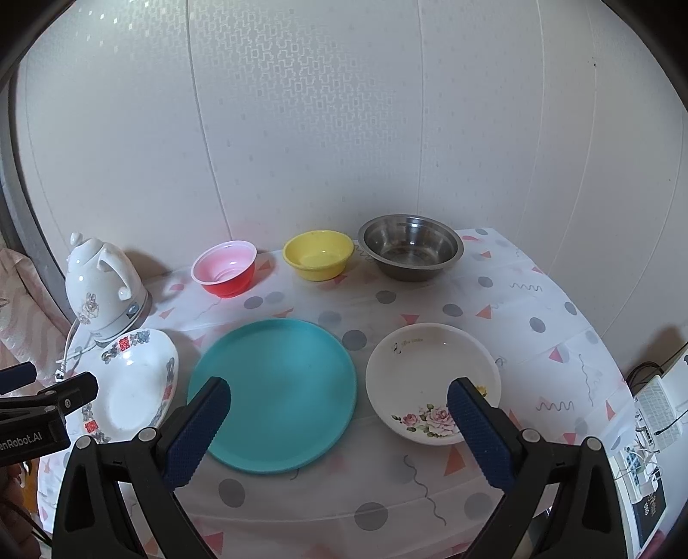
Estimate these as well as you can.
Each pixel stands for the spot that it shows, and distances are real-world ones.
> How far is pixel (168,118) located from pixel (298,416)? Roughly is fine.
49 centimeters.
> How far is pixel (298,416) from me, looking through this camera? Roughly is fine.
27 centimeters.
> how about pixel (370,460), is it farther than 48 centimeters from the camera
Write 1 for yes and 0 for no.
0
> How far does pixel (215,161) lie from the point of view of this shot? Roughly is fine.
37 centimeters.
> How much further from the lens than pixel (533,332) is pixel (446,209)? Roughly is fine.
22 centimeters.
